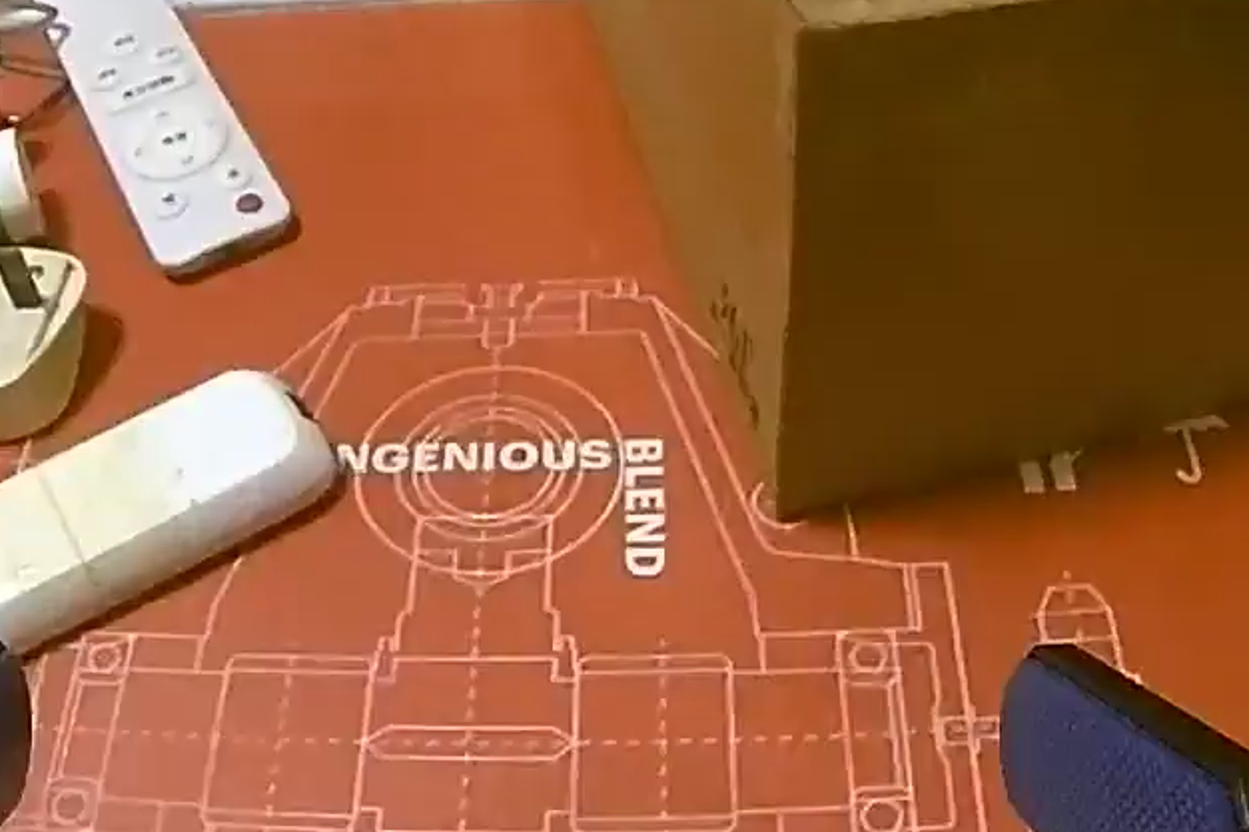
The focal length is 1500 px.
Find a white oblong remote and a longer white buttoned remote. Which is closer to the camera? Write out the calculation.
White oblong remote: pixel (172, 489), depth ~ 32.1 cm
Longer white buttoned remote: pixel (204, 202), depth ~ 40.0 cm
Compare the depths: 32.1 < 40.0
Closer: white oblong remote
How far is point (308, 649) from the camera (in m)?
0.31
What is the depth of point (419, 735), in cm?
29.2
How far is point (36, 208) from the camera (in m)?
0.40
